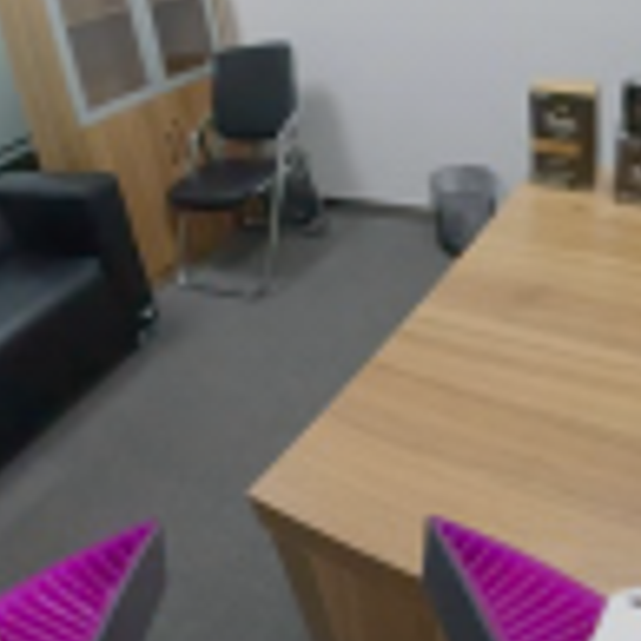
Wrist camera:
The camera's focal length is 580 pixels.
Question: Depth of the wooden cabinet seen at 109,16 from the viewer? Use feet. Return JSON.
Answer: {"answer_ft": 6.1}

Question: How far does the wooden desk seen at 531,393 lie from the point of view of this shot? Use feet. Return JSON.
Answer: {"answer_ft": 1.5}

Question: Tell me if the chair seen at 247,161 is nearer to the camera than 5 feet. Return JSON.
Answer: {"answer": false}

Question: I need to know which is nearer the camera, pixel 538,545 or pixel 366,3. Return JSON.
Answer: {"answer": "pixel 538,545"}

Question: need distance pixel 49,49 to the wooden desk seen at 531,393
Use feet. Return JSON.
Answer: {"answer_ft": 6.5}

Question: Say which is nearer to the lens: pixel 505,373 or pixel 49,49. Return JSON.
Answer: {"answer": "pixel 505,373"}

